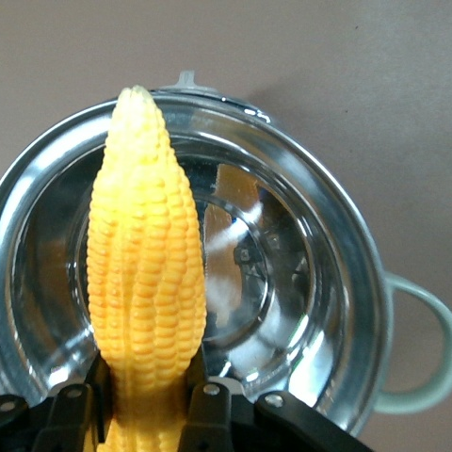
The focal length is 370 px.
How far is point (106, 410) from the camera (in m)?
0.132
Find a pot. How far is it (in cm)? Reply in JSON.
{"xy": [300, 291], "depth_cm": 22.3}
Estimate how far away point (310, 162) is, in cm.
16.0
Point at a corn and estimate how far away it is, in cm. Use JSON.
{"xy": [143, 261], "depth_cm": 12.9}
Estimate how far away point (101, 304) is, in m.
0.134
